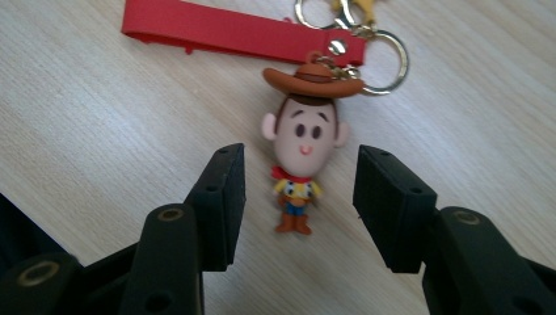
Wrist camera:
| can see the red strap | yep |
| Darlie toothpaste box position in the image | can't see any Darlie toothpaste box |
